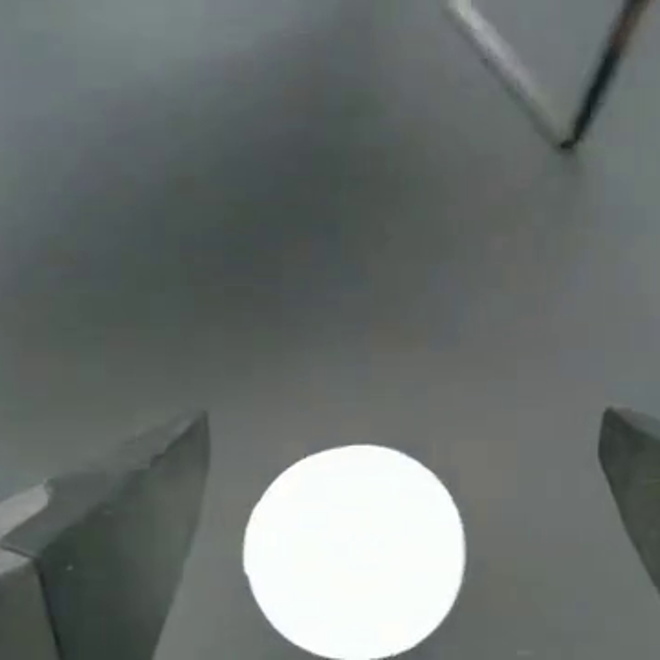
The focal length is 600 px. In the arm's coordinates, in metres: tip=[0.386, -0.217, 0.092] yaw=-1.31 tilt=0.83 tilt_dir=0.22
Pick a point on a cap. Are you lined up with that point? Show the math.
Cap: at (354, 552)
Spot straight below the gripper: (385, 479)
Error right in the image: about -0.007 m
Error up in the image: about -0.016 m
Image right, in the arm's axes = (cos(yaw), sin(yaw)) = (cos(-1.31), sin(-1.31)) = (0.258, -0.966)
Image up, in the arm's axes = (-sin(yaw), cos(yaw)) = (0.966, 0.258)
Move = error right * image right + error up * image up = -0.007 * (0.258, -0.966) + (-0.016) * (0.966, 0.258) = (-0.017, 0.003) m
Goal = tip + move = (0.386, -0.217) + (-0.017, 0.003) = (0.369, -0.214) m
Distance to move = sqrt((-0.017)^2 + 0.003^2) = 0.017 m
Lined up (within 0.02 m)? 0.017 < 0.02, so yes
